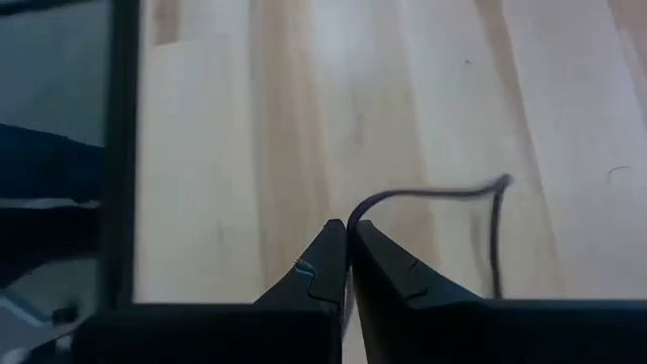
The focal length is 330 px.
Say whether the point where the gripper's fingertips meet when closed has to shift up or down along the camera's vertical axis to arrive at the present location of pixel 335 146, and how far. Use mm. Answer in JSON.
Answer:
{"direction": "up", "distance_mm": 35}

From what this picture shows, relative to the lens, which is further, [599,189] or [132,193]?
[132,193]

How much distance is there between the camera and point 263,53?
6.82 inches

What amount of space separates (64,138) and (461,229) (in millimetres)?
210

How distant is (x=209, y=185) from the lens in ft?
0.532

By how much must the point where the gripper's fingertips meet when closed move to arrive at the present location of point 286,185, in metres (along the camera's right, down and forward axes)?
(-0.027, -0.016, 0.047)

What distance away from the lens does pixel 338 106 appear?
0.160m

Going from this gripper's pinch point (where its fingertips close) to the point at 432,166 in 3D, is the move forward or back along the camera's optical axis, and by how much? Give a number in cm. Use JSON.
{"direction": "forward", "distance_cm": 3.8}

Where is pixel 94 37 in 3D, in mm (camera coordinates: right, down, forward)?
(-135, -85, 193)

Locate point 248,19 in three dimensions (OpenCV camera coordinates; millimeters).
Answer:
(-40, -88, 179)

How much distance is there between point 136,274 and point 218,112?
0.089 metres

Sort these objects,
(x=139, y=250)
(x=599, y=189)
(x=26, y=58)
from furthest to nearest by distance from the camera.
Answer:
(x=26, y=58) > (x=139, y=250) > (x=599, y=189)

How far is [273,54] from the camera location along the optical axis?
6.78 inches

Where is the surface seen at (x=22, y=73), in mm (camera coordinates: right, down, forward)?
(-179, -64, 195)

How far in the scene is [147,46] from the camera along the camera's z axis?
7.33 inches

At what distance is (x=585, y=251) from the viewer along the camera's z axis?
0.130 meters

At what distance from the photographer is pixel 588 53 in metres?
0.146

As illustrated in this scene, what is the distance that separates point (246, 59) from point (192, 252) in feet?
0.336

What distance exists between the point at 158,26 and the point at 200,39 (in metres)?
0.030

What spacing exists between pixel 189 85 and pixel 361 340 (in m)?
0.152

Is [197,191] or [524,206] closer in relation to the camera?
[524,206]

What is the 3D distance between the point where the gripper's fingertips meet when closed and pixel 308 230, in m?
0.044

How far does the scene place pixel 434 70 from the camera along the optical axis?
0.512 ft

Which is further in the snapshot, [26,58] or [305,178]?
[26,58]

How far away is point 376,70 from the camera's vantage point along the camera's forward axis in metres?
0.161

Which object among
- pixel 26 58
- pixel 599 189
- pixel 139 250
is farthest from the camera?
pixel 26 58

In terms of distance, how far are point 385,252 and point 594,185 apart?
4.44 inches
